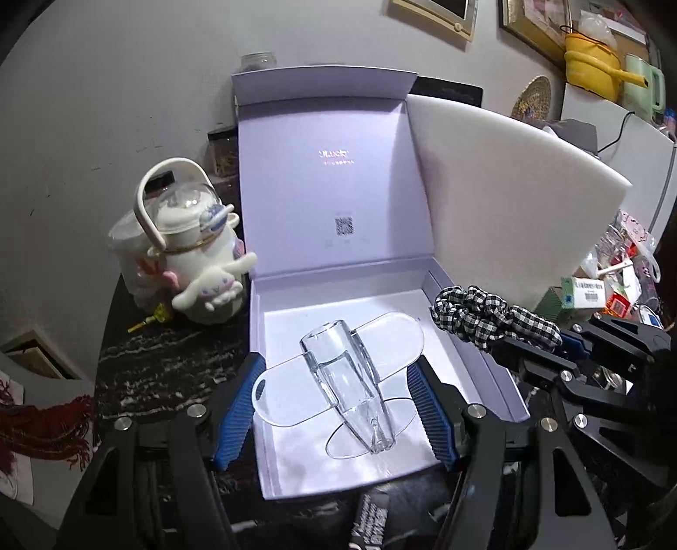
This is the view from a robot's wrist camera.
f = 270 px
Operator: Which is the more distant of point (333, 172) and the open lilac box @ (291, 458)?
Robot: point (333, 172)
Operator: Where along the depth axis is the big white foam block @ (509, 197), counting from the camera (centimetres)?
Robot: 23.3 cm
Operator: am i right that the scrunchie @ (492, 315) is further from camera than point (412, 176)
Robot: no
Operator: From this vantage point, how far off is point (439, 350) (centimetres)?
Robot: 28.1 cm
Operator: 20 cm — is point (230, 397) closer than that to the camera?
Robot: yes
